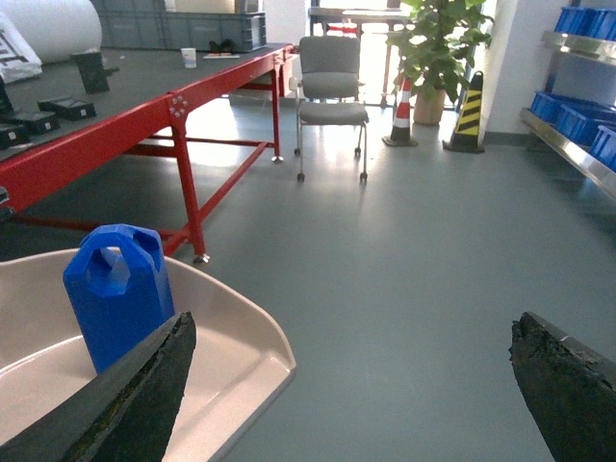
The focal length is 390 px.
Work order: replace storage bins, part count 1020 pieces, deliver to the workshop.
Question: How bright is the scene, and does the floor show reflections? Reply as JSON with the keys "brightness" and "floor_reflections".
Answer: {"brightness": "well lit", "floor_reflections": true}

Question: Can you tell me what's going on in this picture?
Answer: Two dark gripper fingers frame a view of an indoor workspace, with a blue object in a pale curved container at the left, a long red-framed table, a grey chair, a leafy plant, striped cones and blue bins on shelves.

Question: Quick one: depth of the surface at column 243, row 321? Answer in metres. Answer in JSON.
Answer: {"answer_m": 0.252}

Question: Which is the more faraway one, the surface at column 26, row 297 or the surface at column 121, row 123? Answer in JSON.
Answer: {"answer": "surface at column 121, row 123"}

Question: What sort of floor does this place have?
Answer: It has a smooth, slightly shiny grey floor.

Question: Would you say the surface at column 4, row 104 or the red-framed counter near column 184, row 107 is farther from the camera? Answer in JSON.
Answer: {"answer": "red-framed counter near column 184, row 107"}

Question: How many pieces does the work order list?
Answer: The work order lists 1020 pieces.

